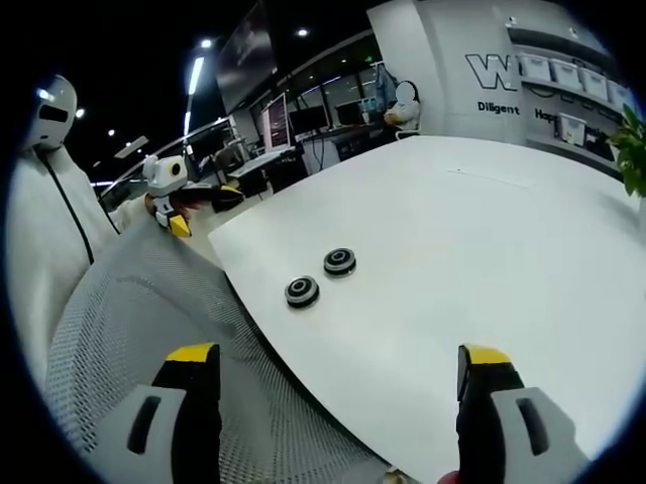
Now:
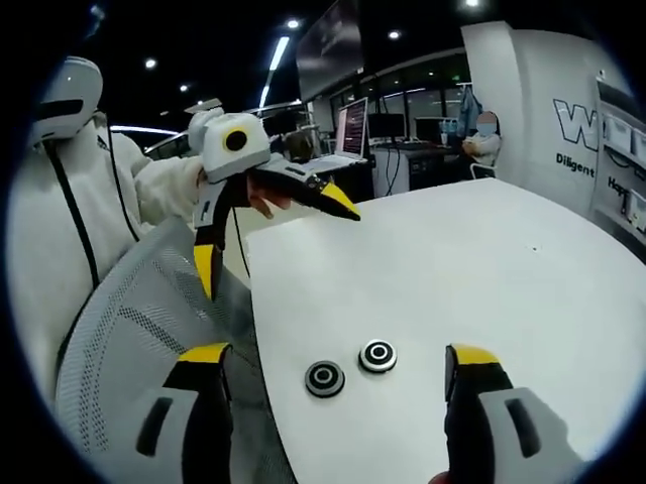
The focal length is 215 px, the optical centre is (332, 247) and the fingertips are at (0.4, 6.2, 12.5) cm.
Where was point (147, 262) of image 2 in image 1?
[132, 245]
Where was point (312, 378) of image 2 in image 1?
[290, 290]
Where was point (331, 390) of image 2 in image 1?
[307, 295]
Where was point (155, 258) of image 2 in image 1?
[138, 242]
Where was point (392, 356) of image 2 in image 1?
[350, 257]
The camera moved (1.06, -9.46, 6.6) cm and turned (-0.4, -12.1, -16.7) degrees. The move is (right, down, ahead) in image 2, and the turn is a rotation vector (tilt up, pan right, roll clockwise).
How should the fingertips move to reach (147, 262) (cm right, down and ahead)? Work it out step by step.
In image 1: (132, 245)
Lens distortion: too large to triangulate
Depth ≈ 18.1 cm
Right of the camera ≈ -21.5 cm
Down from the camera ≈ 1.8 cm
Offset = (right, down, depth) - fingertips = (-21.5, 1.8, 18.1) - (0.4, 6.2, 12.5) = (-21.9, -4.4, 5.6) cm
If I closed now, would that point be between the fingertips? no
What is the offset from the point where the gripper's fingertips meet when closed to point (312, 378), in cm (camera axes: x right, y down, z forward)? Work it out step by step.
In image 1: (290, 290)
Lens distortion: too large to triangulate
Depth ≈ 19.8 cm
Right of the camera ≈ -2.1 cm
Down from the camera ≈ 14.0 cm
Offset = (right, down, depth) - fingertips = (-2.1, 14.0, 19.8) - (0.4, 6.2, 12.5) = (-2.5, 7.8, 7.3) cm
If I closed now, would that point be between the fingertips? no
